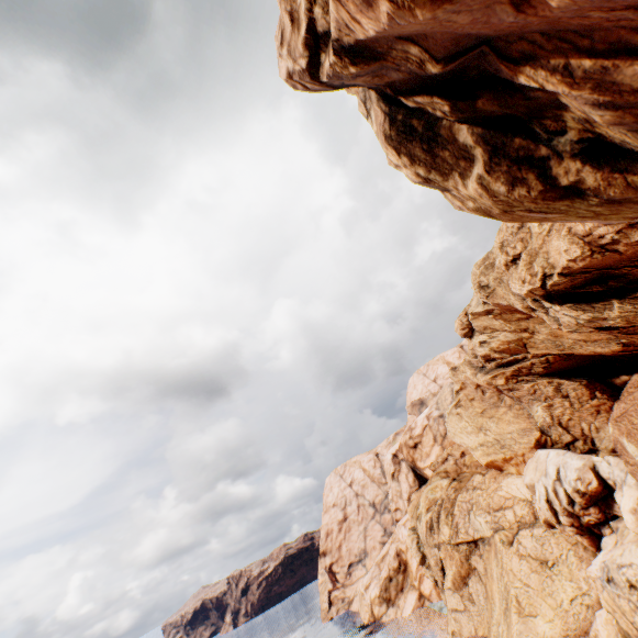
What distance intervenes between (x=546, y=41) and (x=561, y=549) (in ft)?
168

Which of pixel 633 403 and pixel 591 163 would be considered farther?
pixel 633 403

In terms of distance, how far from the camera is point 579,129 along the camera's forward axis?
5962 mm

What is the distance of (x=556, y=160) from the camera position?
6.61m

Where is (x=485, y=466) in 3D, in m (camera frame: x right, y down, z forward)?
(24.58, 21.40, 51.59)

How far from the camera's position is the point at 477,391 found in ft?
167

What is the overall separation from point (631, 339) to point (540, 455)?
19243 mm

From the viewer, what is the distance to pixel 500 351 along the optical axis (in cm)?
4090

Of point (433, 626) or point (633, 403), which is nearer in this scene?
point (633, 403)

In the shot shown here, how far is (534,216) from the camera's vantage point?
7.69m

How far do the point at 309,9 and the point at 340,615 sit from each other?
101 metres

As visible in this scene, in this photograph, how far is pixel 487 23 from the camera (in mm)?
3877

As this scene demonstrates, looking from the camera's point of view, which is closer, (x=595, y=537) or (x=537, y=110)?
(x=537, y=110)

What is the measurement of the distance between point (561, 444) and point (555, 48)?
161 feet

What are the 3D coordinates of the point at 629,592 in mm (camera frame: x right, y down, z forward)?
(23984, 20958, 27203)

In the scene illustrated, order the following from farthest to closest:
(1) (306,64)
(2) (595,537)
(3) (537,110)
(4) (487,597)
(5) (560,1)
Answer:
1. (4) (487,597)
2. (2) (595,537)
3. (1) (306,64)
4. (3) (537,110)
5. (5) (560,1)

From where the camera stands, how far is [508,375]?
137 ft

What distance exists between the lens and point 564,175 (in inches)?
259

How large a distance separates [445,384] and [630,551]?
163ft

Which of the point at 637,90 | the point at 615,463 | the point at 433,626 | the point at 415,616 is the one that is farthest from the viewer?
the point at 415,616

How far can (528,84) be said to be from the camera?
4.87 meters

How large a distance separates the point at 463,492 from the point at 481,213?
183ft

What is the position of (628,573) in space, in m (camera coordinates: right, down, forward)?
(24.13, 19.72, 27.42)
